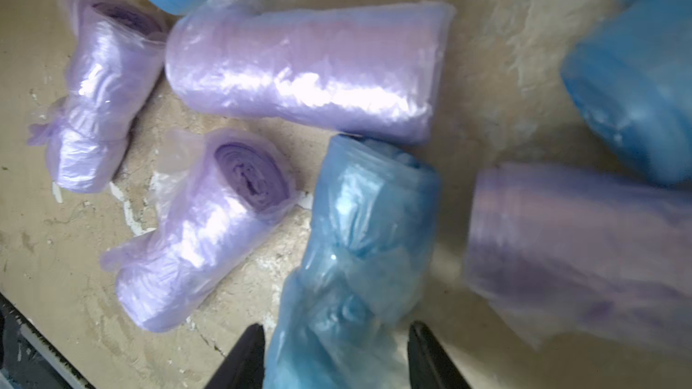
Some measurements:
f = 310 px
<question>Figure out the distance from the fingertips to the lilac roll near (226, 196). Use a full sentence.</question>
<answer>The lilac roll near (226, 196) is located 5.8 centimeters from the end effector's fingertips.</answer>
<question>In the tool frame, what's the up-or-down component of the offset to the light blue roll near (673, 77) from the tool axis? Use a full sentence.</question>
<answer>In the wrist camera image, the vertical offset of the light blue roll near (673, 77) from the gripper's pointing line is 7.5 centimeters up.</answer>
<question>Measure the sideways offset of the light blue roll near (673, 77) from the jaws. Use a full sentence.</question>
<answer>For the fingers to line up with the light blue roll near (673, 77), the hand should shift 6.3 centimeters to the right.</answer>
<question>Estimate the distance from the camera to the light blue roll near (673, 77). Use a full sentence.</question>
<answer>The distance from the camera to the light blue roll near (673, 77) is 5.8 centimeters.</answer>
